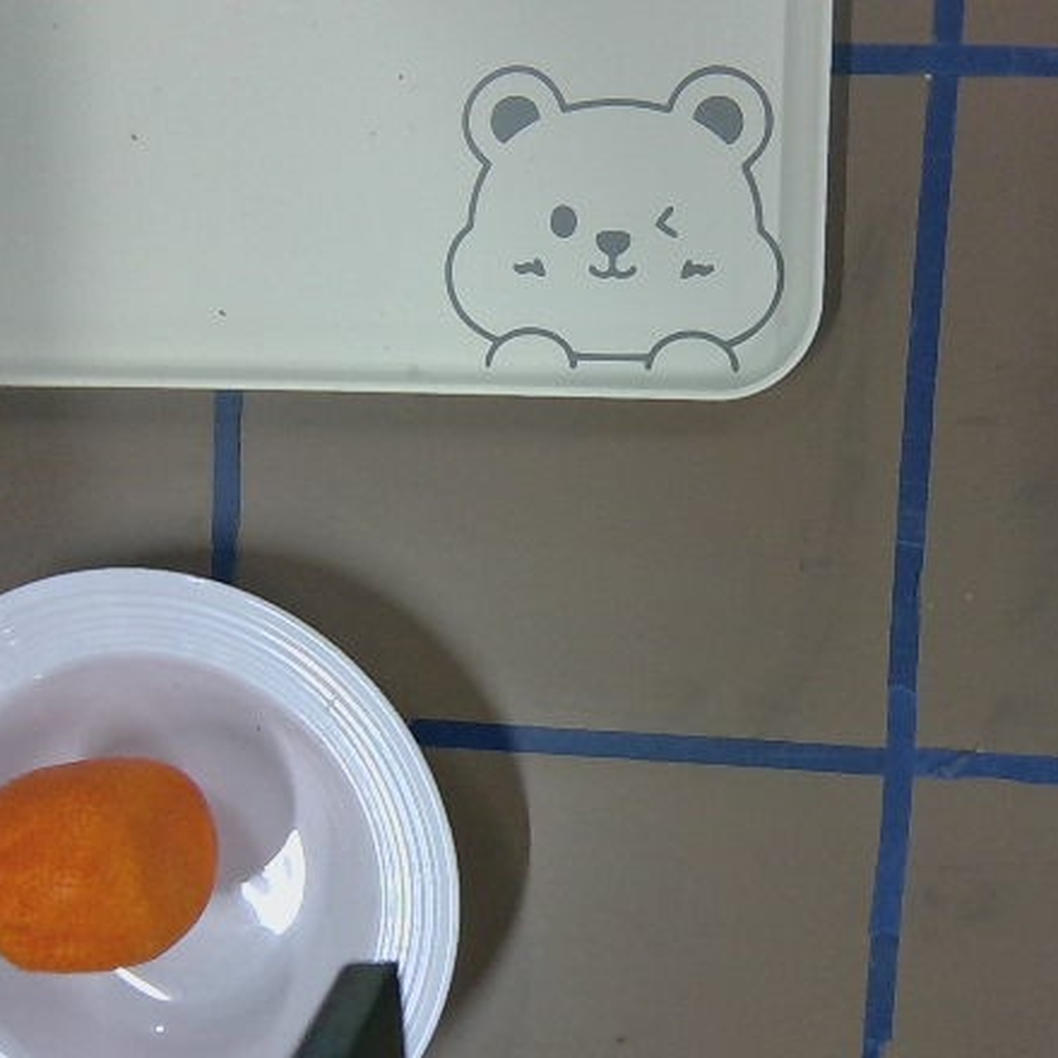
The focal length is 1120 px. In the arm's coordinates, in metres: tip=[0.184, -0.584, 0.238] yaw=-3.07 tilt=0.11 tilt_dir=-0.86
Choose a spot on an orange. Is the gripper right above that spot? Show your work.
Orange: at (90, 854)
Where the gripper would land: (735, 723)
Error right in the image ~ -0.203 m
Error up in the image ~ -0.030 m
Image right, in the arm's axes = (cos(yaw), sin(yaw)) = (cos(-3.07), sin(-3.07)) = (-0.997, -0.072)
Image up, in the arm's axes = (-sin(yaw), cos(yaw)) = (0.072, -0.997)
Move = error right * image right + error up * image up = -0.203 * (-0.997, -0.072) + (-0.030) * (0.072, -0.997) = (0.200, 0.045) m
New position = tip + move = (0.184, -0.584) + (0.200, 0.045) = (0.384, -0.539) m
Length of the move = sqrt(0.200**2 + 0.045**2) = 0.205 m
Lined up (within 0.02 m)? 0.205 >= 0.02, so no
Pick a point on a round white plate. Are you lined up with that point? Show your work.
Round white plate: at (138, 662)
Where the gripper would land: (735, 723)
Error right in the image ~ -0.207 m
Error up in the image ~ 0.027 m
Image right, in the arm's axes = (cos(yaw), sin(yaw)) = (cos(-3.07), sin(-3.07)) = (-0.997, -0.072)
Image up, in the arm's axes = (-sin(yaw), cos(yaw)) = (0.072, -0.997)
Move = error right * image right + error up * image up = -0.207 * (-0.997, -0.072) + 0.027 * (0.072, -0.997) = (0.208, -0.012) m
New position = tip + move = (0.184, -0.584) + (0.208, -0.012) = (0.392, -0.596) m
Length of the move = sqrt(0.208**2 + (-0.012)**2) = 0.208 m
Lined up (within 0.02 m)? 0.208 >= 0.02, so no
